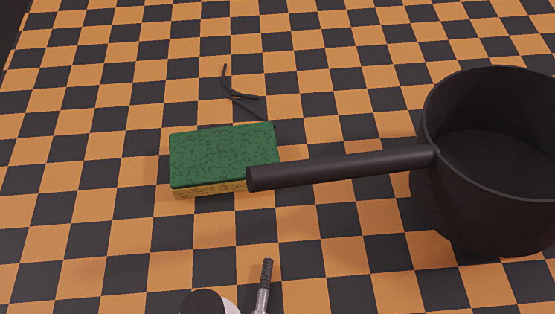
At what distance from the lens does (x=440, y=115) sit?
566 mm

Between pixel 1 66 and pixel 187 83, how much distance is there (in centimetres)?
167.5

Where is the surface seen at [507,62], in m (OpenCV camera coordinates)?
(0.294, -0.121, 0.681)

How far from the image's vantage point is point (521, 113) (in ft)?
1.86

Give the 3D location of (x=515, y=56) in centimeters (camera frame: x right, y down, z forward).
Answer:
(30.9, -13.0, 68.8)

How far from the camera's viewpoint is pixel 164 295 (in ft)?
1.60

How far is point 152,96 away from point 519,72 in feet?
1.37

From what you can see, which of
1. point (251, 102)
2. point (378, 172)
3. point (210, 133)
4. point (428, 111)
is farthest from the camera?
point (251, 102)

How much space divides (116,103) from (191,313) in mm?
366

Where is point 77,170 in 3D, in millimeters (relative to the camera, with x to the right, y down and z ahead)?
(-220, 14, 588)

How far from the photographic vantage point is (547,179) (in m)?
0.55

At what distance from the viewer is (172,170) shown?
55.2cm

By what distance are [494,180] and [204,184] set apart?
0.991ft

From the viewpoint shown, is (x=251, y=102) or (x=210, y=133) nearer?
(x=210, y=133)

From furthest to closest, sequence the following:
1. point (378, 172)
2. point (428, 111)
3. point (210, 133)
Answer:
point (210, 133), point (428, 111), point (378, 172)

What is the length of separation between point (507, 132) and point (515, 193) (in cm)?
8.1

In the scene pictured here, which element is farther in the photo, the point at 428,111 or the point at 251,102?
the point at 251,102

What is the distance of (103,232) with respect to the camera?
1.756 ft

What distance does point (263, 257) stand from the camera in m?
0.51

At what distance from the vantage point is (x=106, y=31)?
747 millimetres

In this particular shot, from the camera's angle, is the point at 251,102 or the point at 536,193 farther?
the point at 251,102

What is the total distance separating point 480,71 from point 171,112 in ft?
1.15

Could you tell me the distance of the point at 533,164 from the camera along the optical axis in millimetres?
568
